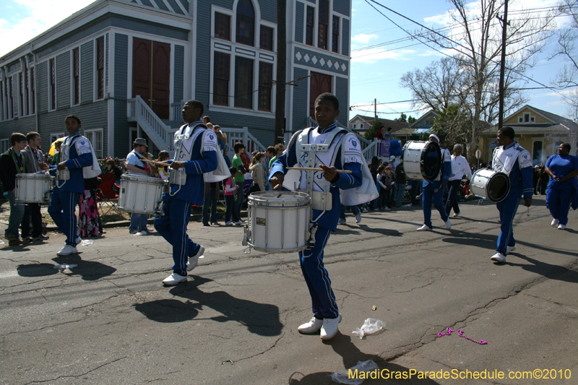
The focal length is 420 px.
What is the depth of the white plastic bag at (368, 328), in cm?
396.2
